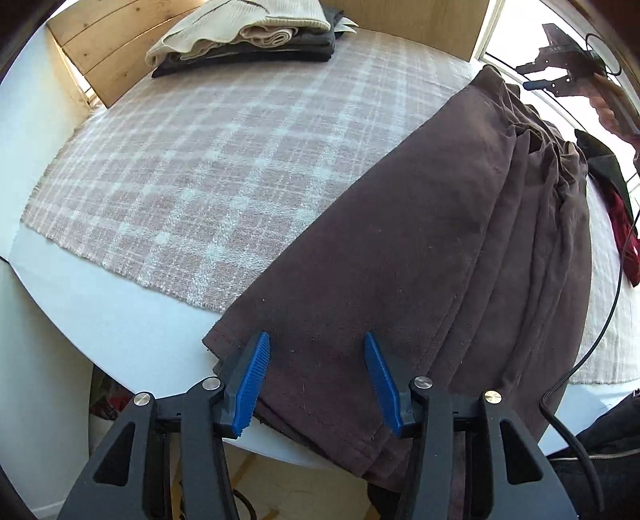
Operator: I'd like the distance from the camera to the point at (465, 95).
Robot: I'd estimate 18.5 centimeters.
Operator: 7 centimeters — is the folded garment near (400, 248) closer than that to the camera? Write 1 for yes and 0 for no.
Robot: 0
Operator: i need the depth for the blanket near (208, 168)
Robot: It's roughly 15.9 centimeters from the lens.
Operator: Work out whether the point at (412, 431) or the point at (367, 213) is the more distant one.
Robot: The point at (367, 213) is more distant.
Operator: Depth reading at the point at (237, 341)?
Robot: Around 11.1 centimeters.
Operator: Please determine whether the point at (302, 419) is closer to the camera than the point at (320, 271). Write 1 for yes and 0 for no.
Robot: 1
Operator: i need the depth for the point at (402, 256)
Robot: 12.2 centimeters from the camera.
